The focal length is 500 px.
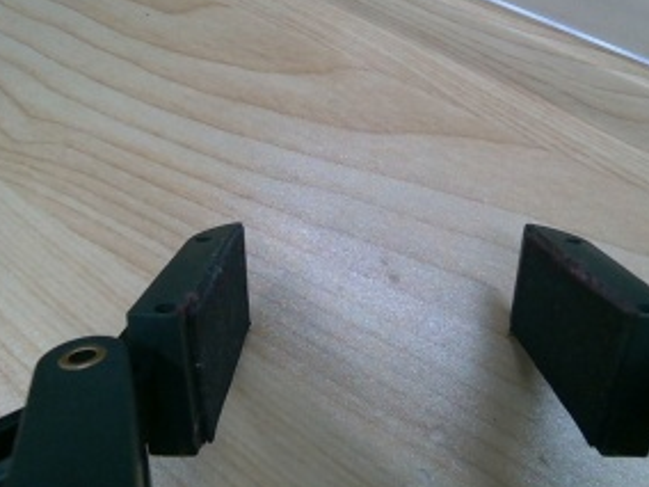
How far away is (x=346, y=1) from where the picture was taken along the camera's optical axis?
16.7cm

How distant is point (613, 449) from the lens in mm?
71

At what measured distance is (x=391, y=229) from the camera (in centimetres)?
12.5

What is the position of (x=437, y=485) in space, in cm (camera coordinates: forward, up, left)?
(9.7, -4.8, -2.2)

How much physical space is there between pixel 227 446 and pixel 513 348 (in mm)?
65

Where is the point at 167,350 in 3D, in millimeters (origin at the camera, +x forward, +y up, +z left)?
(67, -14, 21)

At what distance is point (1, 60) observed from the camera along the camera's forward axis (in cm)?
15.9

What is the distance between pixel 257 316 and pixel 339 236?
2.8cm

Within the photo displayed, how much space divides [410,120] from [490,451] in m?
0.089

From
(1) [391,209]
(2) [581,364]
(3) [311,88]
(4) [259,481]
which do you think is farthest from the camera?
(3) [311,88]

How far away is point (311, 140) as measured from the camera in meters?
0.140

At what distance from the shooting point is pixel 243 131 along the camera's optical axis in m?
0.142

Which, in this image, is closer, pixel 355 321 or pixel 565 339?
pixel 565 339

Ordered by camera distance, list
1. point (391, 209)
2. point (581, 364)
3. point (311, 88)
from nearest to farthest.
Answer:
point (581, 364) → point (391, 209) → point (311, 88)

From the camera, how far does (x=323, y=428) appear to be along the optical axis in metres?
0.103

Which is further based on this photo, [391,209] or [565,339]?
[391,209]

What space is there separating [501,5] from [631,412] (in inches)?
5.52

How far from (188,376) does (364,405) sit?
49mm

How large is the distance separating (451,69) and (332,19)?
4.3 cm

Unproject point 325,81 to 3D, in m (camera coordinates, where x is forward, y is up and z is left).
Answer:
(0.150, 0.049, -0.001)

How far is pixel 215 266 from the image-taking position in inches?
3.14

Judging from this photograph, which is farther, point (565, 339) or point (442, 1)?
point (442, 1)

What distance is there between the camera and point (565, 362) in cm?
7.8
